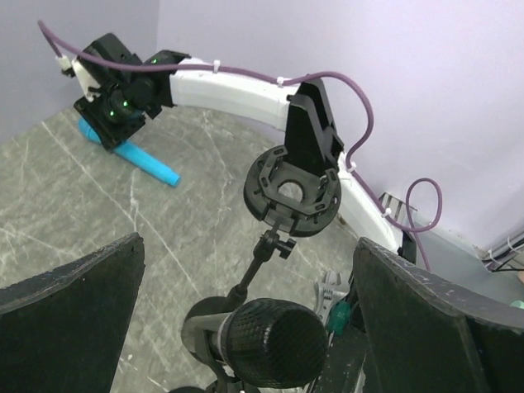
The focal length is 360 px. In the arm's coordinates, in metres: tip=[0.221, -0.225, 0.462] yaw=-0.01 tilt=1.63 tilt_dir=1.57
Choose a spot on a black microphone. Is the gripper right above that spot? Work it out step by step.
Black microphone: pixel (269, 340)
Spot straight below the gripper: (203, 347)
Offset right in the image: about 0.019 m
Offset up in the image: about -0.027 m
Image right, in the arm's axes = (cos(yaw), sin(yaw)) = (cos(-0.01), sin(-0.01)) = (1.000, -0.010)
Image up, in the arm's axes = (-sin(yaw), cos(yaw)) = (0.010, 1.000)
Move = offset right * image right + offset up * image up = 0.019 * (1.000, -0.010) + (-0.027) * (0.010, 1.000) = (0.019, -0.027) m
Goal = tip + move = (0.221, -0.225) + (0.019, -0.027) = (0.240, -0.252) m
Distance to move = sqrt(0.019^2 + (-0.027)^2) = 0.033 m
Lined up (within 0.02 m)? 0.033 >= 0.02, so no
